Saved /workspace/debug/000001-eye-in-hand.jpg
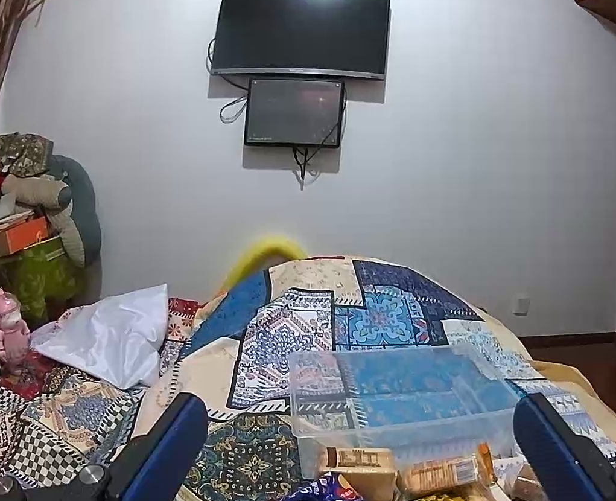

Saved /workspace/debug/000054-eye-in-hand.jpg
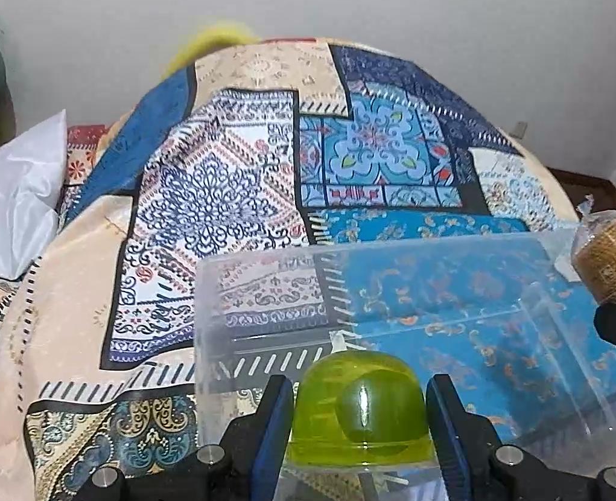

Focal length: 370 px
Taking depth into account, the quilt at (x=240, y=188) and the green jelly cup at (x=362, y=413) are 0.3 metres apart.
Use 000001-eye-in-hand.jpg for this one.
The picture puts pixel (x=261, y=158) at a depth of 1.6 metres.
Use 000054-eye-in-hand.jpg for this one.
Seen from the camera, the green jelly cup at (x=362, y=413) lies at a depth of 0.1 metres.
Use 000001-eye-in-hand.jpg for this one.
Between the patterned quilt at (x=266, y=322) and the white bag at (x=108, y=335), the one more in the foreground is the patterned quilt.
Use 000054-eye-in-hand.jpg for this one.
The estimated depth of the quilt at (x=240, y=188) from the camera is 0.4 metres.
